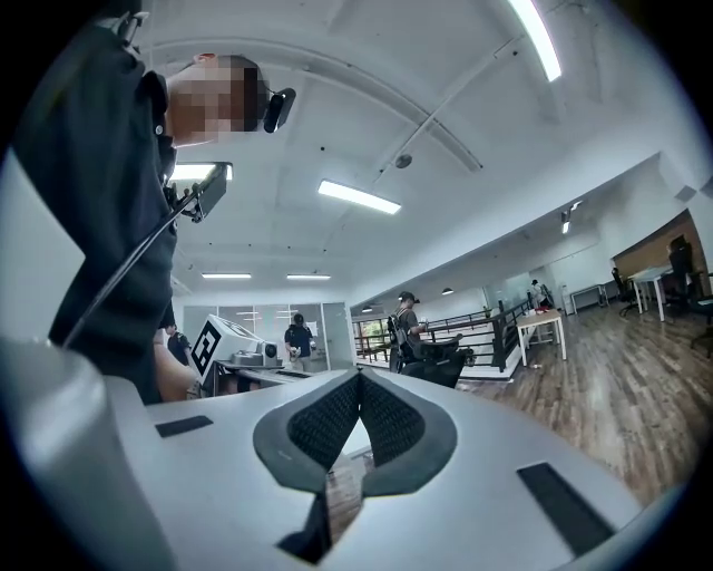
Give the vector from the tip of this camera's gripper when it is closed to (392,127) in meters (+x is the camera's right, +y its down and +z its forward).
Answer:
(0.459, -2.141, 1.656)

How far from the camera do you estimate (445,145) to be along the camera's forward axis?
1.826 meters

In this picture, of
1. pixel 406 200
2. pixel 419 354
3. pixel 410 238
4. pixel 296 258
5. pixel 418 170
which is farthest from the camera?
pixel 296 258

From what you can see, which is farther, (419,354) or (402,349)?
(402,349)

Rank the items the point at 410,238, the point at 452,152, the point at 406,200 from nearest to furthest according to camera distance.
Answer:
the point at 452,152 → the point at 406,200 → the point at 410,238

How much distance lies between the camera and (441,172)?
97.16 inches

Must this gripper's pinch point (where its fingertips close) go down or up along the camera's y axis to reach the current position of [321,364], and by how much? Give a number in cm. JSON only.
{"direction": "down", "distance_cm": 234.9}

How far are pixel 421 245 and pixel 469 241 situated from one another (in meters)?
1.075

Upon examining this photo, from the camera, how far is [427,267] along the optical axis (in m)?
3.326

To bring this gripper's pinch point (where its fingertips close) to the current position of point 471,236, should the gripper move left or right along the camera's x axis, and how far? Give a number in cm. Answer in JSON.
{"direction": "right", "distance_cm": 193.2}

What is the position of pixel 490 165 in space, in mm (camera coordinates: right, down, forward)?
(2231, -1990, 2063)

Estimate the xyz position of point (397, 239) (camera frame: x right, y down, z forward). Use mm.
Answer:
(954, -1097, 4084)

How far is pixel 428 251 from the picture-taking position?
332.1cm

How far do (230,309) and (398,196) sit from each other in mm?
4997

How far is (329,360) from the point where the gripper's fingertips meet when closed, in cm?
523.8

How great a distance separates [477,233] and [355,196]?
6.859ft

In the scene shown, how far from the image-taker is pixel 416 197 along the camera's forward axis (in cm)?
307.3

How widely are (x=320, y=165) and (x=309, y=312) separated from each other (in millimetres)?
3862

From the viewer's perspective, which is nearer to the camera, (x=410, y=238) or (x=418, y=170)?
(x=418, y=170)

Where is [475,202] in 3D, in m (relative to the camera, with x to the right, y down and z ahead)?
(2.016, -1.400, 2.419)

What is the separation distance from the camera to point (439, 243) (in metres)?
3.087

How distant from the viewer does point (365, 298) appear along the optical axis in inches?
203.99

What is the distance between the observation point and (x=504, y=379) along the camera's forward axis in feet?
6.252

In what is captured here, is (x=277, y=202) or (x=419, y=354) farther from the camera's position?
(x=277, y=202)

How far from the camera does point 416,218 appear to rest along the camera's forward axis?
140.00 inches

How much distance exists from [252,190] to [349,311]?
4.201 metres

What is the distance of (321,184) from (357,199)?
488mm
